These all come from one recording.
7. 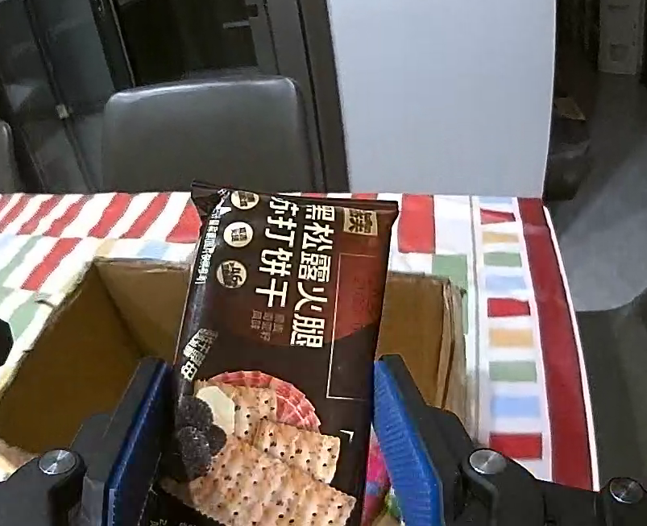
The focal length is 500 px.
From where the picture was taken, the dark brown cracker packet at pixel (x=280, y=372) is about 116 millimeters away.
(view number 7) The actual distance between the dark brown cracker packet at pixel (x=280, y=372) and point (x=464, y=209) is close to 485 millimeters.
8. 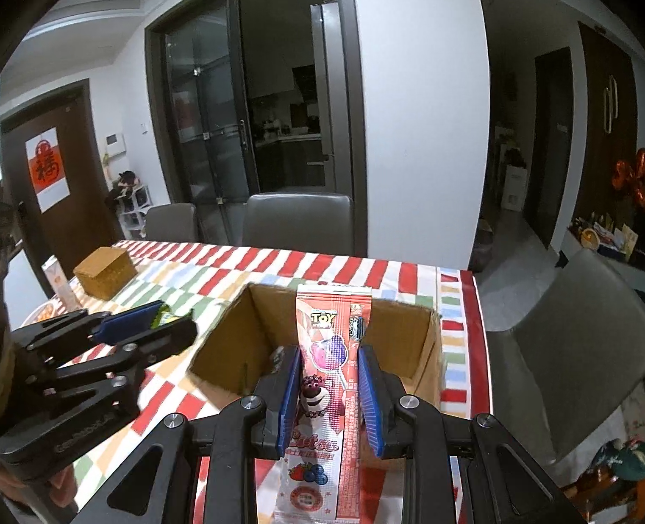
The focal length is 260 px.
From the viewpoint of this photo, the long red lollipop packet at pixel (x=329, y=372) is 108 millimeters away.
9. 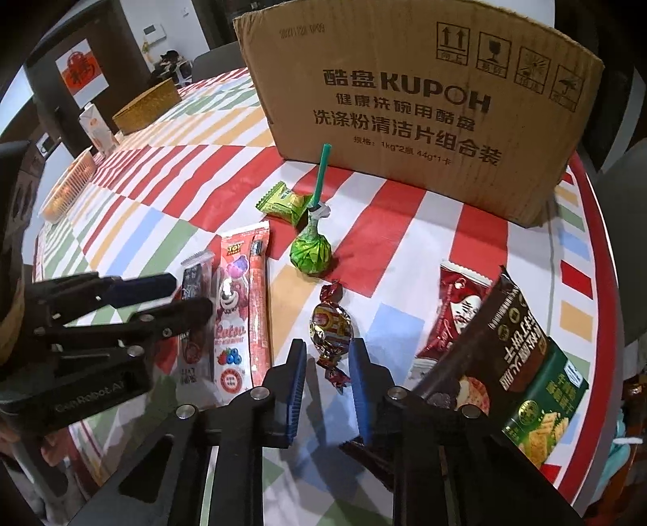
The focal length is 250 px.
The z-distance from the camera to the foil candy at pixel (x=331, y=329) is 123 millimeters.
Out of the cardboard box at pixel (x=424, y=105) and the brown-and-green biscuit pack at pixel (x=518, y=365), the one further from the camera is the cardboard box.
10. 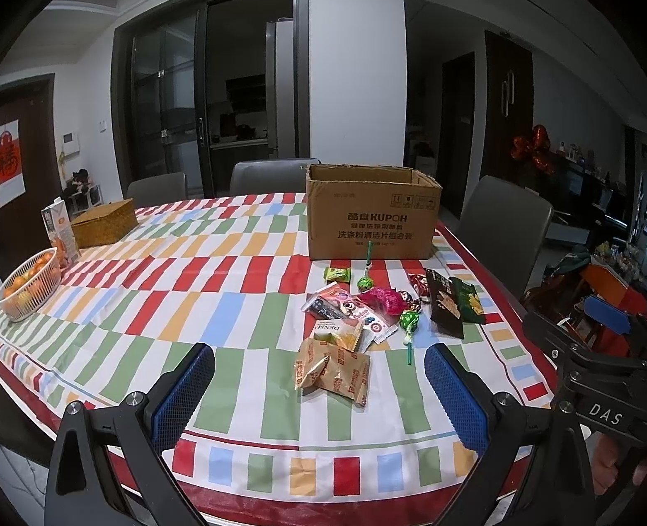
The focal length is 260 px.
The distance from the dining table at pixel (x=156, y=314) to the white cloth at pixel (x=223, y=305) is 115 millimeters.
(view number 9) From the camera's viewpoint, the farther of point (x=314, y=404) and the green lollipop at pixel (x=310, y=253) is the green lollipop at pixel (x=310, y=253).
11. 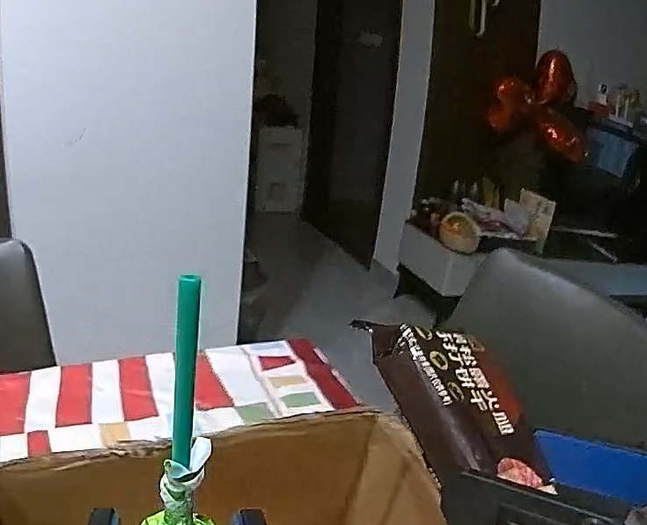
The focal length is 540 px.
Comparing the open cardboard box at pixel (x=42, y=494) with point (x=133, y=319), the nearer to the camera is the open cardboard box at pixel (x=42, y=494).
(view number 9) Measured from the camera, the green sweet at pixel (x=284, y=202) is 171 millimeters away.
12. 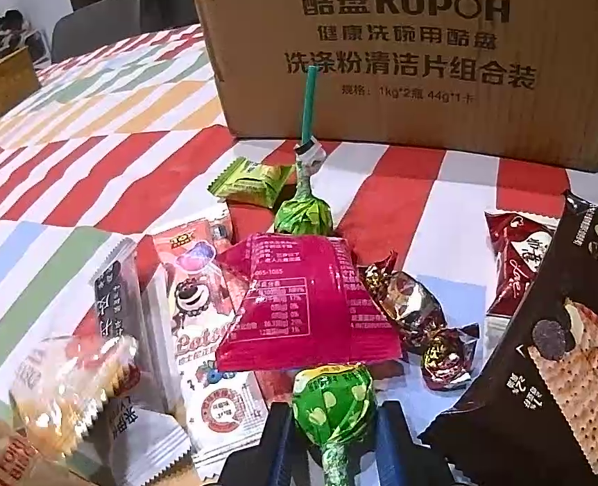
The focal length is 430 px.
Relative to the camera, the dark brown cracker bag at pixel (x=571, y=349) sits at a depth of 98 millimeters.
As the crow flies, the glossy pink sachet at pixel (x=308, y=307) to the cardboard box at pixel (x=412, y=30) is 150 millimeters.
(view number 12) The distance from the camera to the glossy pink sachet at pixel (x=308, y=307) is 123 millimeters.
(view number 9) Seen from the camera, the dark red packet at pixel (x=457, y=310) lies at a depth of 113 millimeters.
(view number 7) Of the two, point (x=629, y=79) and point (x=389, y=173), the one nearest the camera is point (x=389, y=173).
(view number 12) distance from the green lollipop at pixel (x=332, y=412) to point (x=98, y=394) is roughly 70 millimeters
